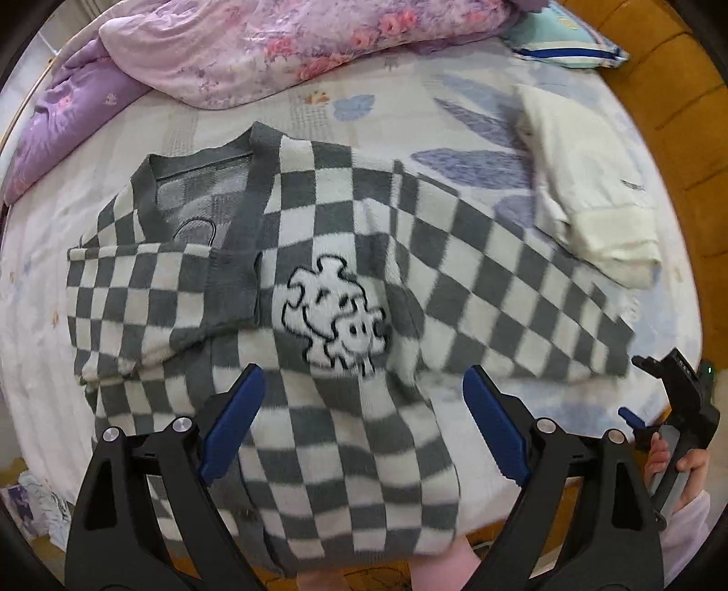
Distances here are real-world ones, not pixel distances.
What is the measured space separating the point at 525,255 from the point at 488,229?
0.057m

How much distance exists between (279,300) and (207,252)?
113 mm

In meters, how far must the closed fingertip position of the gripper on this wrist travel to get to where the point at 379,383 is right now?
0.126

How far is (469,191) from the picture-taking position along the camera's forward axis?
0.324 m

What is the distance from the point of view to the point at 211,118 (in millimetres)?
330

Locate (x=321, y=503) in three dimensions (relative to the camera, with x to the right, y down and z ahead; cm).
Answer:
(-4.7, 22.6, 24.0)

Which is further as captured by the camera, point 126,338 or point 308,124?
point 308,124

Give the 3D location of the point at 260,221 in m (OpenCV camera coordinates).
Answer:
(-0.118, -0.081, 0.293)

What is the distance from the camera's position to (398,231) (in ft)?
0.923

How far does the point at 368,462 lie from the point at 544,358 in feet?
0.765

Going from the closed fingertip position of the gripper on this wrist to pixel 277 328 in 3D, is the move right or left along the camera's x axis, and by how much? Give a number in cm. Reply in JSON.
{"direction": "left", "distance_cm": 8.4}

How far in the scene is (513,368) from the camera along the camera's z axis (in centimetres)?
27.8

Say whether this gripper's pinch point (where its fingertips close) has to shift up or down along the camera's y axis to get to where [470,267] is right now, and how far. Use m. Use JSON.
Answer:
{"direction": "up", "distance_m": 0.064}

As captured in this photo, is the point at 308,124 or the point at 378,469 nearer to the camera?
the point at 378,469

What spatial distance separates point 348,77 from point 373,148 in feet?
0.520

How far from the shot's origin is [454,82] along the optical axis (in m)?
0.354

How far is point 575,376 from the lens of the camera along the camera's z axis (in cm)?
28.5

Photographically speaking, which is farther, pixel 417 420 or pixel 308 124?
pixel 308 124

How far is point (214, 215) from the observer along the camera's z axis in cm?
30.0

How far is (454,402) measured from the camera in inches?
11.34

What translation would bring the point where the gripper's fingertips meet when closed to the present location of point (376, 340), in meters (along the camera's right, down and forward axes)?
(0.010, 0.008, 0.125)

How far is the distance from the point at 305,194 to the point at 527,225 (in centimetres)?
28.2

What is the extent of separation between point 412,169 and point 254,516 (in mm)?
451

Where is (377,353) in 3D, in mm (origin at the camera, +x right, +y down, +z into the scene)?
(11, 54, 254)

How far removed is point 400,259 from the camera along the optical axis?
26.6 cm
